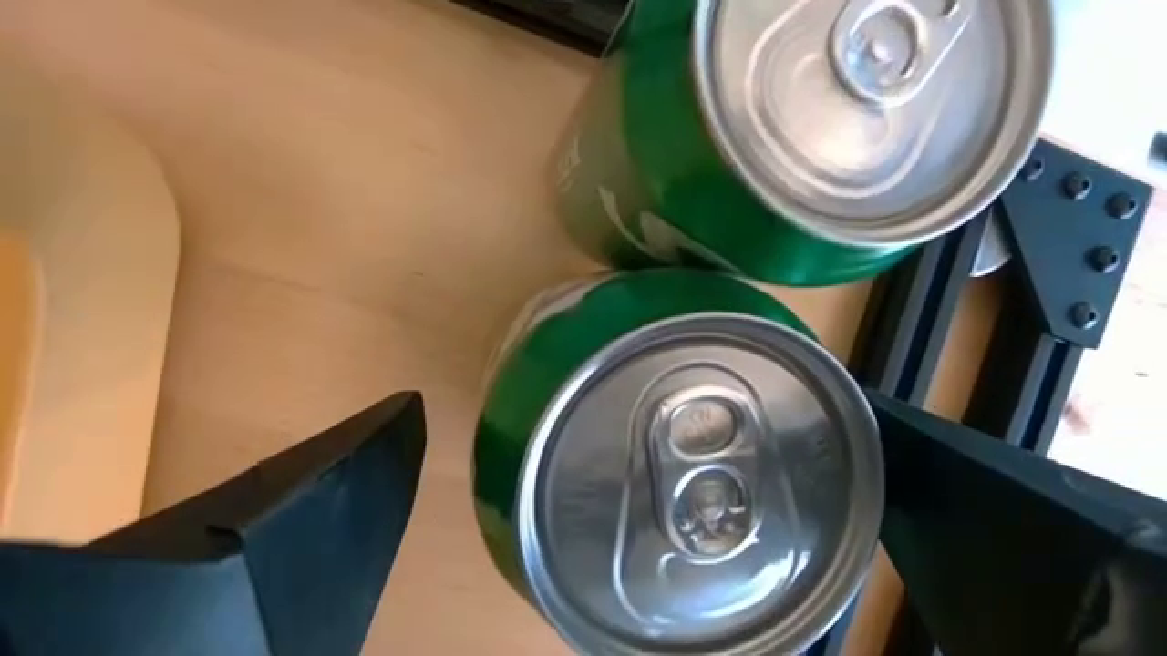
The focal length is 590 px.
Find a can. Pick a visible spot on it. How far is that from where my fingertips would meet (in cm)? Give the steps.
Where the fingertips would meet: pixel (642, 429), depth ≈ 10.9 cm
Can: pixel (679, 461), depth ≈ 8.4 cm
Forward = object depth − fingertip depth = 8.4 − 10.9 = -2.5 cm
Right of the fingertips ≈ 0.3 cm
Down from the fingertips ≈ 0.0 cm
Distance = √(forward² + right² + down²) = √((-2.5)² + 0.3² + 0.0²) = 2.5 cm
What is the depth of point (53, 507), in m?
0.12
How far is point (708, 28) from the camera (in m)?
0.08
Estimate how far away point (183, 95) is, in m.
0.17
